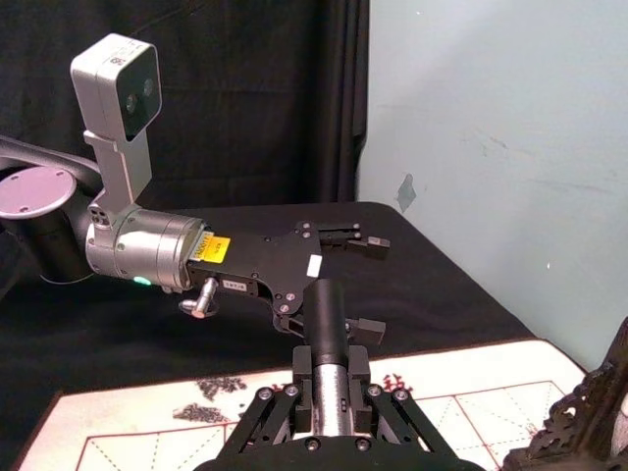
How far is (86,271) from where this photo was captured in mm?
310

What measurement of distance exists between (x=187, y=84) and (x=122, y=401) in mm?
633

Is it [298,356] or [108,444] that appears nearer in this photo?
[298,356]

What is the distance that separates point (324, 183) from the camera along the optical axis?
34.34 inches

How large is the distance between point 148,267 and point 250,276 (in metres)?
0.076

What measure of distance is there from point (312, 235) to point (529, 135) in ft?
0.971

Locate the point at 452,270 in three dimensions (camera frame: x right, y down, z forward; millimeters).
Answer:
(203, 50, 555)

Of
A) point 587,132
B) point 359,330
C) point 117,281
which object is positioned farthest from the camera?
point 117,281

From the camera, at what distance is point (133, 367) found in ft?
1.194

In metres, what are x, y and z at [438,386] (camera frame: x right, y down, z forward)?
(0.117, 0.139, 0.355)

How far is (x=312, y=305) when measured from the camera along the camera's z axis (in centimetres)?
16.4

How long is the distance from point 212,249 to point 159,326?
17.8cm

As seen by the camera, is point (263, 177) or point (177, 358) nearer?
point (177, 358)

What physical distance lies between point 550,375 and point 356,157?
24.57 inches

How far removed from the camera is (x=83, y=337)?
39.9 cm

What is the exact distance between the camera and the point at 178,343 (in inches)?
15.55

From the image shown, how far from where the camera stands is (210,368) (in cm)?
36.5

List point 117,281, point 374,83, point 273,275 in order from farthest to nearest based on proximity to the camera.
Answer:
point 374,83 → point 117,281 → point 273,275

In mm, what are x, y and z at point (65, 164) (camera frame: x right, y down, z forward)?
(-205, -59, 318)

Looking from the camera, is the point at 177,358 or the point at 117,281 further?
the point at 117,281

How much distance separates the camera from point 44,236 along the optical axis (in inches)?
11.07

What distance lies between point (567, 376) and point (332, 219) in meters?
0.428

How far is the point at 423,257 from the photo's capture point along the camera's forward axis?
586 mm
